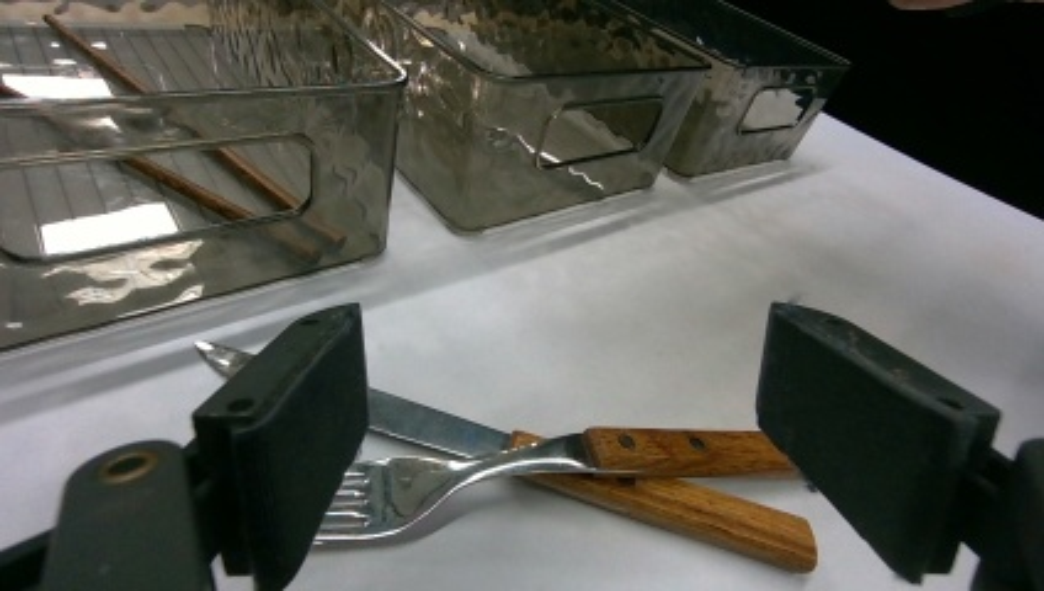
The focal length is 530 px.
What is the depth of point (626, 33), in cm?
33.3
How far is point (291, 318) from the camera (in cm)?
19.0
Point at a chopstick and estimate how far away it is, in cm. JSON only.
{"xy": [244, 173], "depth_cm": 23.7}
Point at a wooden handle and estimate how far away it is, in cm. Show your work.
Position in the image: (668, 503)
Edges: (669, 527), (684, 483)
Span in the image = √((684 − 669)² + (527 − 483)²) = 46 px
True span ≈ 1.4 cm
Distance = focal length × true span ÷ span in the image = 530 × 1.4 ÷ 46 = 16.1 cm
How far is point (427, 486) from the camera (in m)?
0.152
